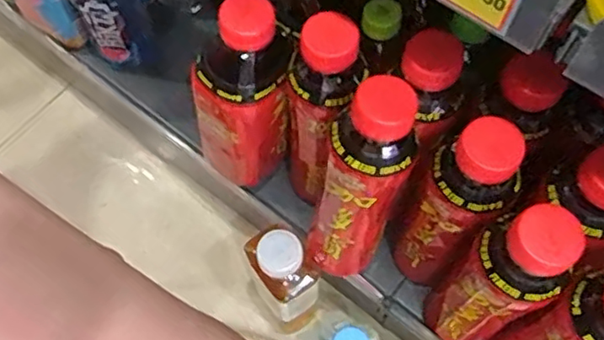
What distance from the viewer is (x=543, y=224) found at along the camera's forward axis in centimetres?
34.8

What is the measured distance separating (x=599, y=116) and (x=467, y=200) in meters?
0.11

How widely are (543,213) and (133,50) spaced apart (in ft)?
1.53

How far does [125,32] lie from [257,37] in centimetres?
24.8

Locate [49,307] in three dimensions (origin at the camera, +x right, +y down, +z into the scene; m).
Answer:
(-0.087, 0.047, 0.207)

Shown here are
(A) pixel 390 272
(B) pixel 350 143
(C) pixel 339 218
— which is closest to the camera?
(B) pixel 350 143

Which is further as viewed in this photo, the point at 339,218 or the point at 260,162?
the point at 260,162

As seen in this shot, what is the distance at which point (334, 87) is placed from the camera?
43.7 centimetres

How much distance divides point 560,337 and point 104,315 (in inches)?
11.48

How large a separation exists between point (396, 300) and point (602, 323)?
0.729 ft

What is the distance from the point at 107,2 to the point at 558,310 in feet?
1.55

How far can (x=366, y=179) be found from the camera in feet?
1.32

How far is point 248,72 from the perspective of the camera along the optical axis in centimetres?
45.6

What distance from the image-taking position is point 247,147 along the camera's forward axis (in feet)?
1.73

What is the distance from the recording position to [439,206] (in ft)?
1.36

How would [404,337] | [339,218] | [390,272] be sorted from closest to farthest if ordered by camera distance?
[339,218] → [390,272] → [404,337]

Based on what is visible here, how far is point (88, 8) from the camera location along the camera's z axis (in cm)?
58.7

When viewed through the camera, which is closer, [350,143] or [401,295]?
[350,143]

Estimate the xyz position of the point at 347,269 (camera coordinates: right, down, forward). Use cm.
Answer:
(4.2, 9.1, 55.0)

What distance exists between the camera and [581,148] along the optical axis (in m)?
0.42

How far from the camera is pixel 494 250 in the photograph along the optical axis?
0.38 meters

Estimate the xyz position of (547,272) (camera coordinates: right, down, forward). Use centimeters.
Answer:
(13.9, 5.8, 34.1)

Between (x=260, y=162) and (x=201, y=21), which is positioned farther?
(x=201, y=21)
